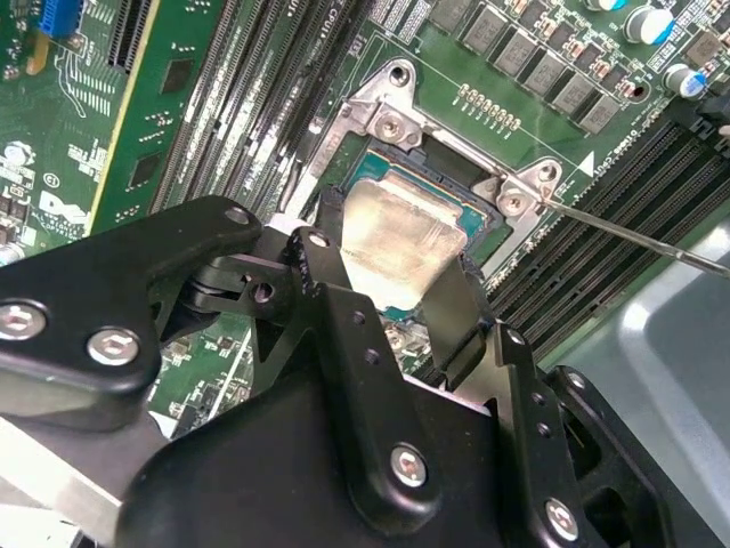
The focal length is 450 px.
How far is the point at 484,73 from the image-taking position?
0.127 m

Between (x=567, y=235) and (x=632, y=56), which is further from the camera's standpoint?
(x=567, y=235)

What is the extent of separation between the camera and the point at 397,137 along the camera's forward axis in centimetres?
13.2

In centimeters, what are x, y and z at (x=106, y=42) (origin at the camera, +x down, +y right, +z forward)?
(-6.5, -7.2, 12.7)

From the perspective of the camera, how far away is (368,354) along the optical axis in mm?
79

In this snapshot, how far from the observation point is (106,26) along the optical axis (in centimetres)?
12.4

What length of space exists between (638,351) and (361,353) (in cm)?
13.1

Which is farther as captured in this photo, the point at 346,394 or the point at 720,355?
the point at 720,355

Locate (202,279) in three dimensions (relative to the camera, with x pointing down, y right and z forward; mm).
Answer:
(2, -35, 97)

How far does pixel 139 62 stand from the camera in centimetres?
9.8

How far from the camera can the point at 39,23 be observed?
0.114m

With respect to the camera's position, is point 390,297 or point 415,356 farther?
point 415,356

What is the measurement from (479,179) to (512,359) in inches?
2.40

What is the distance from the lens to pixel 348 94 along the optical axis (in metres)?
0.131

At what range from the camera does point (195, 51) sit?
11.6 centimetres

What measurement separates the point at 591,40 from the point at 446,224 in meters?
0.063

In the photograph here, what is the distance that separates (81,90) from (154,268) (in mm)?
92
